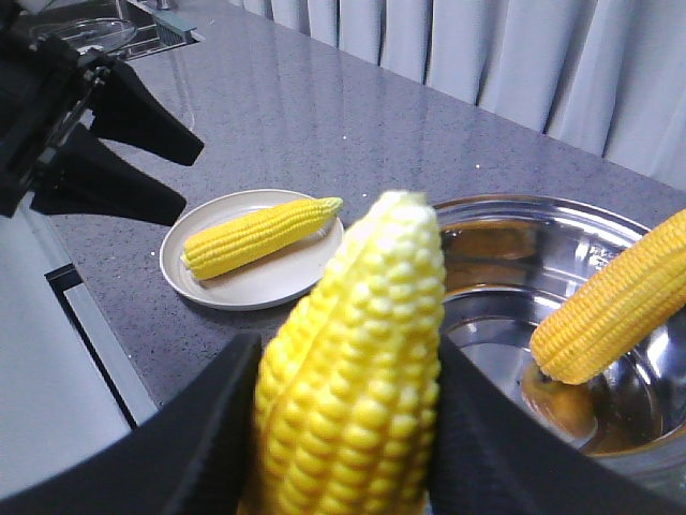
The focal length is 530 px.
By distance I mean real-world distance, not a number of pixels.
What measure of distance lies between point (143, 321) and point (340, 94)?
0.543 metres

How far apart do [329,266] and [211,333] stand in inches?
16.66

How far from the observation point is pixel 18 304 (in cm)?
157.9

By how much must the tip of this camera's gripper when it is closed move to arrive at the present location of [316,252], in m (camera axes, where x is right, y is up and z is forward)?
(-0.032, 0.011, 0.454)

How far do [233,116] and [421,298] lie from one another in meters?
0.814

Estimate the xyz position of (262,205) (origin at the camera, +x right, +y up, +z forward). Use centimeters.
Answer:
(-10.0, 3.6, 63.0)

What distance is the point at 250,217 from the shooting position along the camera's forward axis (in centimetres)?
55.1

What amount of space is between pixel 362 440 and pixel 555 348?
0.318 metres

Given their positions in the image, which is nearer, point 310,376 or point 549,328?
point 310,376

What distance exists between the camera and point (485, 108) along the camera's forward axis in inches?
33.19

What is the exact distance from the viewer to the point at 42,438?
1231 millimetres

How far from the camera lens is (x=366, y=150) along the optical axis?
0.755 m

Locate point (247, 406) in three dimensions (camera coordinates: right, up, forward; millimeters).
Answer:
(-18, -32, 99)

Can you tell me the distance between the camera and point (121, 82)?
33.4 cm

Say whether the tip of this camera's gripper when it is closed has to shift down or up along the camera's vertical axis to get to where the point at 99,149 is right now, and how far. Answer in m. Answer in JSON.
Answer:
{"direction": "up", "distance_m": 0.076}

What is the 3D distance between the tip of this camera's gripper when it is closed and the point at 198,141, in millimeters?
287

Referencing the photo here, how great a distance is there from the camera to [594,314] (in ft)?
1.169

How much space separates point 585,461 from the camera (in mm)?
72

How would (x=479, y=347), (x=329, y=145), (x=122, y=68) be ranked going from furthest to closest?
(x=329, y=145) → (x=479, y=347) → (x=122, y=68)

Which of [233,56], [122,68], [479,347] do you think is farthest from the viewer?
[233,56]

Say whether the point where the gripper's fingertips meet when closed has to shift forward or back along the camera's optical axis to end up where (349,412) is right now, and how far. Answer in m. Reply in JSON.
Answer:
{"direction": "back", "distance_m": 0.027}

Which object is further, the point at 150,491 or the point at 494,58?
the point at 494,58

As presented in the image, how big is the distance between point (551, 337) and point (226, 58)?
0.894m

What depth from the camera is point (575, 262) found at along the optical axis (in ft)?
1.366

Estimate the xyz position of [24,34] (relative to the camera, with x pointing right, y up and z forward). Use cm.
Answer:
(-16.5, 10.3, 27.4)

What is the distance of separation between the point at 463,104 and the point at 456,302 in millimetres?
494

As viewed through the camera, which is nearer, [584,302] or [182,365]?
[584,302]
